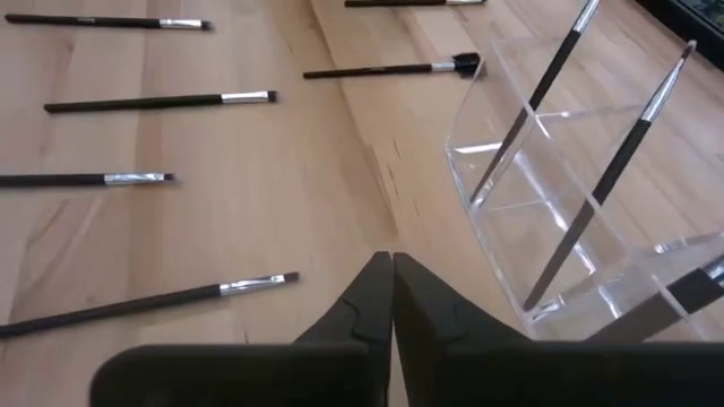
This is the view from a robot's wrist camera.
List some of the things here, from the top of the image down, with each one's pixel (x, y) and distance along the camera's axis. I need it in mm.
black makeup brush: [40, 19], 271 mm
black makeup brush: [466, 65], 308 mm
black makeup brush: [88, 179], 201 mm
black makeup brush: [213, 291], 177 mm

